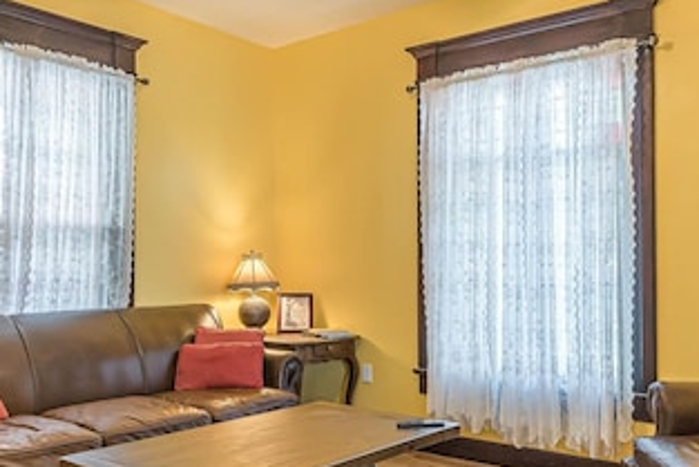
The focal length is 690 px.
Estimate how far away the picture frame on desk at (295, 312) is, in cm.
507.4
